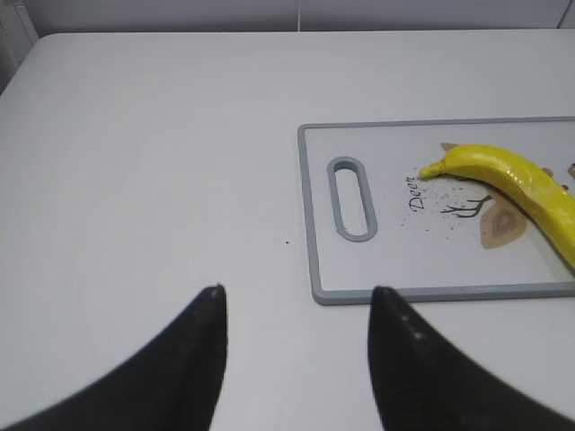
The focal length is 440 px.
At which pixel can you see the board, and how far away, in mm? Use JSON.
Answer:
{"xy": [314, 216], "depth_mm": 433}

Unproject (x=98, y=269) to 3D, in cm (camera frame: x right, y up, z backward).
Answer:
(-17.3, -6.1, -40.0)

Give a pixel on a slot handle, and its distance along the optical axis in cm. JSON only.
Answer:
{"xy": [350, 198], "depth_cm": 44.8}

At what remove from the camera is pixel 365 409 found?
324 millimetres

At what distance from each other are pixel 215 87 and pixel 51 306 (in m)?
0.326

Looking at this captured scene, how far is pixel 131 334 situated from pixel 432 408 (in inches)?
12.62

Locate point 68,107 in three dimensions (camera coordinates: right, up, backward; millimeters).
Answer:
(-274, 118, -550)

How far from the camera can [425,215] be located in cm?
43.2

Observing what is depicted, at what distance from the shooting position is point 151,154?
494 mm

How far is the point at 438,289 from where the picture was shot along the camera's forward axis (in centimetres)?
38.0

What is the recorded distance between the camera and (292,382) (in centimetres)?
33.7

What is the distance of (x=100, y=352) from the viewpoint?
35.2cm

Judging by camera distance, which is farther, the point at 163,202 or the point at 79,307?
the point at 163,202

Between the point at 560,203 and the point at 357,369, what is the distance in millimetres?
238

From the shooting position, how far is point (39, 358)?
1.144 ft

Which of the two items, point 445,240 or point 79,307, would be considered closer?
point 79,307

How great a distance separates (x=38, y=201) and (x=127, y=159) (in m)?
0.097

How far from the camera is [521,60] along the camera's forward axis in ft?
1.986

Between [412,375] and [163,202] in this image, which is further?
[163,202]
